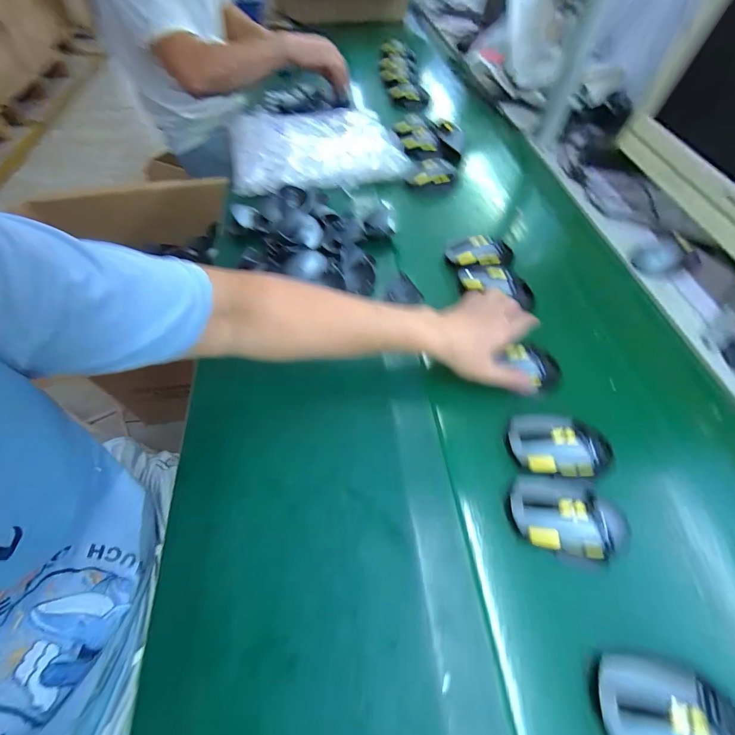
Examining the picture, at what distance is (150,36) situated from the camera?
0.82m

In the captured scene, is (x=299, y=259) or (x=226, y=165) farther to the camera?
(x=226, y=165)

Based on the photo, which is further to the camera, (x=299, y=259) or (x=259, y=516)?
(x=299, y=259)

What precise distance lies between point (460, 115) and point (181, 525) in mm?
1179

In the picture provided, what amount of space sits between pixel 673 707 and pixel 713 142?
3.141ft

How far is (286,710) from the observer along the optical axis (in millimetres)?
270

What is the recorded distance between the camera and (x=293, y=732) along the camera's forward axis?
262mm

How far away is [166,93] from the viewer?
94.4 centimetres

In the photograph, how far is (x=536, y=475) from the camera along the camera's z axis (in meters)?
0.36

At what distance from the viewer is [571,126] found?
77.8cm

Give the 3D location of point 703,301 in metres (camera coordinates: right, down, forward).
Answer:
(0.532, -0.105, 0.528)

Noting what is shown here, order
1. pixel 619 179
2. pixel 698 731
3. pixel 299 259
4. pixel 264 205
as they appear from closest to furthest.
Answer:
pixel 698 731
pixel 299 259
pixel 264 205
pixel 619 179

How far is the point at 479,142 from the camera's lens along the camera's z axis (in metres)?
0.89

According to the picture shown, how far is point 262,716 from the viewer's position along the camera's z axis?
268 mm

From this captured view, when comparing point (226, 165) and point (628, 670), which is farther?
point (226, 165)

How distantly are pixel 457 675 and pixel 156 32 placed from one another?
1329mm

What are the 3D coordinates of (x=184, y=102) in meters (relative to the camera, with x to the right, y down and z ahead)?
(-0.529, -0.765, 0.963)

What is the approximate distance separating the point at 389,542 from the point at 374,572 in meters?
0.03

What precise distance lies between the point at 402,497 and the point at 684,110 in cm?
87.2

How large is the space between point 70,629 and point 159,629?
2.57 inches

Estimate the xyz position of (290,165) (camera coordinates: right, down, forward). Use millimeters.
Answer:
(-146, -384, 635)

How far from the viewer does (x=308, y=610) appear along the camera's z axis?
0.31m

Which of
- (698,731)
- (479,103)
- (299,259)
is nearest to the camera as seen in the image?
(698,731)
